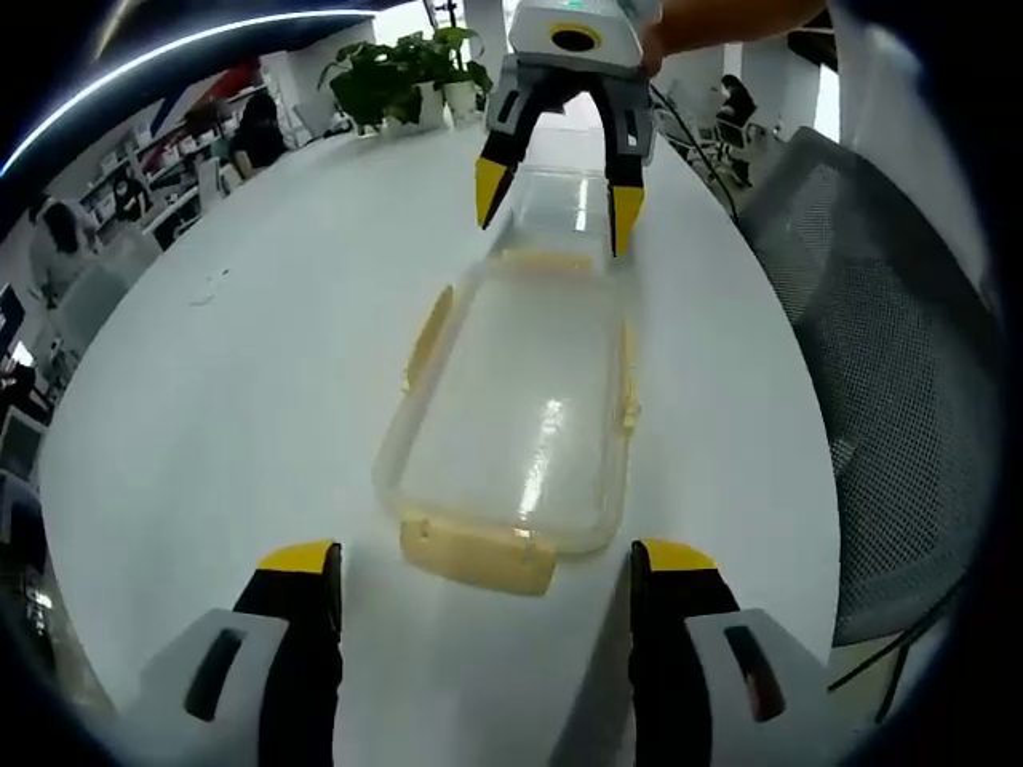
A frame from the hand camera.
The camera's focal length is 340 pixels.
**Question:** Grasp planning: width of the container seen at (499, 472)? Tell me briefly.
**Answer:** 4.5 inches or so.

